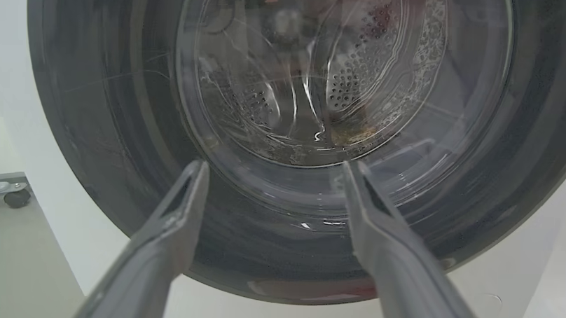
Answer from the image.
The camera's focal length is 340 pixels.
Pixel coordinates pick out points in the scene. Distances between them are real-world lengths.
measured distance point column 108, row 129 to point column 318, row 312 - 35 centimetres
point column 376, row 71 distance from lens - 35 centimetres
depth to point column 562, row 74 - 31 centimetres
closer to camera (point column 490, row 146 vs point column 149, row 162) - point column 149, row 162
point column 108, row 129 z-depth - 28 centimetres
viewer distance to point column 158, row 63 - 27 centimetres
